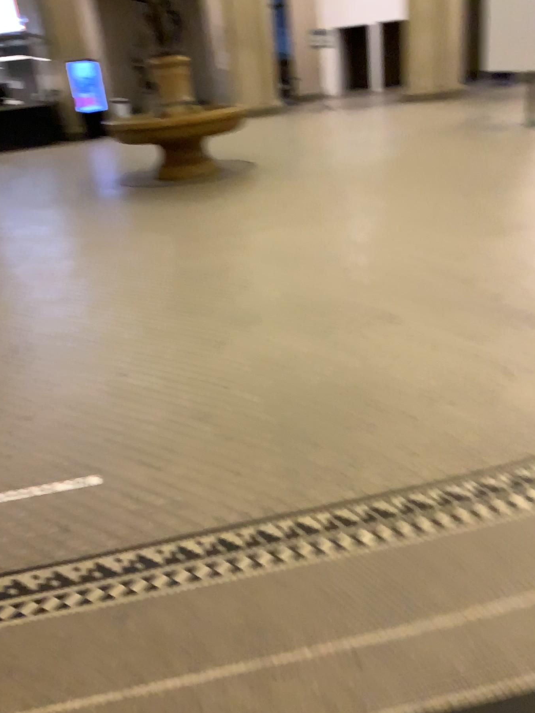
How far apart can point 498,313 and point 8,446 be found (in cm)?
250

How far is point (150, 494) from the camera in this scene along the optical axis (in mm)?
2185

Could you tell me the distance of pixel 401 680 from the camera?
56.7 inches

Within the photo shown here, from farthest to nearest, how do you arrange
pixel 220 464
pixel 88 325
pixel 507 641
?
pixel 88 325 → pixel 220 464 → pixel 507 641

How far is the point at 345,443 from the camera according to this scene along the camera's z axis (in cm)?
235

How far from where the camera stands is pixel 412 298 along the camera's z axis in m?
3.59

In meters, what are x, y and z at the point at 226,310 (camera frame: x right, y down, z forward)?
(-0.24, -0.27, 3.71)

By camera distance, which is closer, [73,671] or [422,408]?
[73,671]

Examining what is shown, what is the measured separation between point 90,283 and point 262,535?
3.02 metres

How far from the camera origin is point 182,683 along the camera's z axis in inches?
58.9

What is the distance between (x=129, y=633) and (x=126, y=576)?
0.20 meters

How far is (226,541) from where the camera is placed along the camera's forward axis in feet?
6.30

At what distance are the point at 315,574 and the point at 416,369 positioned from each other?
1.29 m

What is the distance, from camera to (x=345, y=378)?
2.80 meters

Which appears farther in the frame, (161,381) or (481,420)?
(161,381)

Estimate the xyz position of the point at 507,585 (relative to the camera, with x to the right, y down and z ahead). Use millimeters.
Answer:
(641, 612, 1674)

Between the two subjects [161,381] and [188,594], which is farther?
[161,381]

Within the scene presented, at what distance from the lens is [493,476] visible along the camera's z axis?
2059mm

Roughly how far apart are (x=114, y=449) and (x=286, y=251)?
263 cm

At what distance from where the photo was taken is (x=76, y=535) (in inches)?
79.5

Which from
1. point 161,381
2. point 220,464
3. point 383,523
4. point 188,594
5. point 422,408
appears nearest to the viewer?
point 188,594

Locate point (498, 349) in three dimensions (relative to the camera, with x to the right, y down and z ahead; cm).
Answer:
(109, -3, 294)

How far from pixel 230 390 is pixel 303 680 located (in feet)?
4.89
